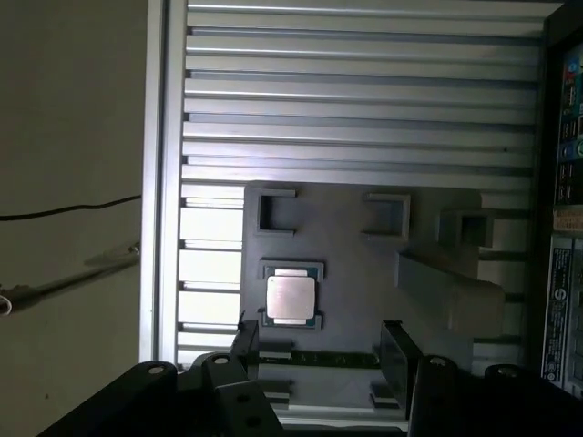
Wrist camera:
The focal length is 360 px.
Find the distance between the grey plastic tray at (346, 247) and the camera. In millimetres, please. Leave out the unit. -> 330
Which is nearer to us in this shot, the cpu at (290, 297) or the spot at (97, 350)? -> cpu at (290, 297)
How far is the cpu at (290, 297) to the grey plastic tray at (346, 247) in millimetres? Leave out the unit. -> 68
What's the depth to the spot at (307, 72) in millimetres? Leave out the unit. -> 332
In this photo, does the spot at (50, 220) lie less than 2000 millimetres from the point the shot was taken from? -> Yes.
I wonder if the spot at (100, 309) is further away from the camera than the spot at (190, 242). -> Yes.
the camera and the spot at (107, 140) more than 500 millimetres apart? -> Yes.
